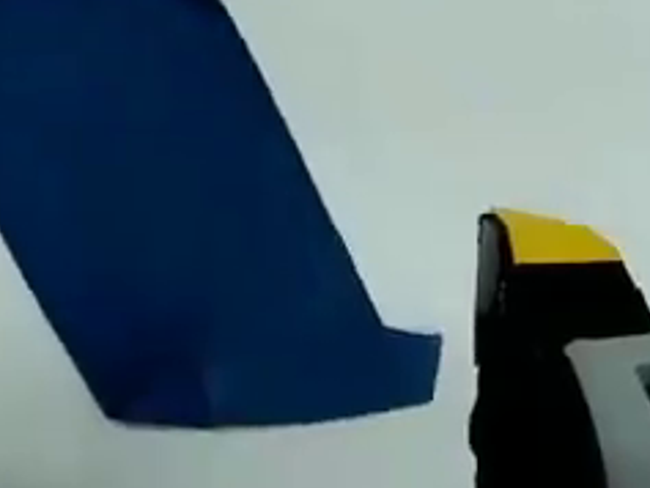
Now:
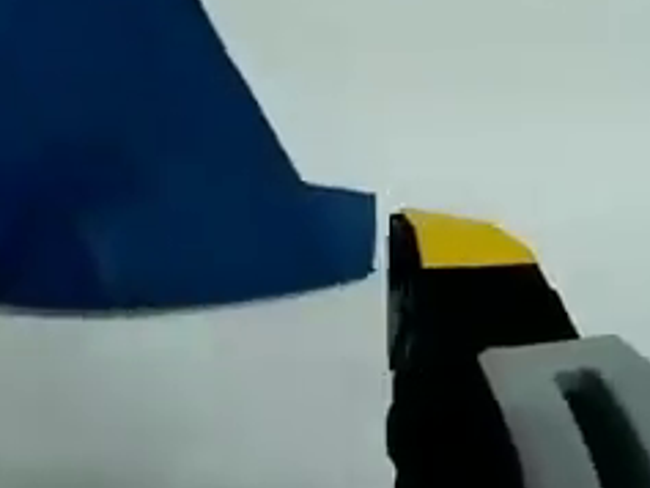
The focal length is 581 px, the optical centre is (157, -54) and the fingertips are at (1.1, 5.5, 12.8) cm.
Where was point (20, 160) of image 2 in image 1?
[140, 297]
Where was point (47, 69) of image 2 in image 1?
[164, 216]
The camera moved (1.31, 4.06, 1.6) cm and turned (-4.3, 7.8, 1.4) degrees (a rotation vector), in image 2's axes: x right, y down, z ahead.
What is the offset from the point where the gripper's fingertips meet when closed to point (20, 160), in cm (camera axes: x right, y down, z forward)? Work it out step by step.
In image 1: (140, 297)
Lens distortion: too large to triangulate
Depth ≈ 15.0 cm
Right of the camera ≈ -3.8 cm
Down from the camera ≈ 5.9 cm
From the fingertips = (right, down, depth) - fingertips = (-3.8, 5.9, 15.0) - (1.1, 5.5, 12.8) = (-4.9, 0.4, 2.2) cm
If I closed now, would that point be between the fingertips? no
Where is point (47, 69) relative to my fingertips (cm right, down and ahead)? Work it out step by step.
In image 1: (164, 216)
Lens distortion: too large to triangulate
Depth ≈ 16.8 cm
Right of the camera ≈ -3.3 cm
Down from the camera ≈ 3.7 cm
From the fingertips = (right, down, depth) - fingertips = (-3.3, 3.7, 16.8) - (1.1, 5.5, 12.8) = (-4.4, -1.8, 4.0) cm
If I closed now, would that point be between the fingertips? no
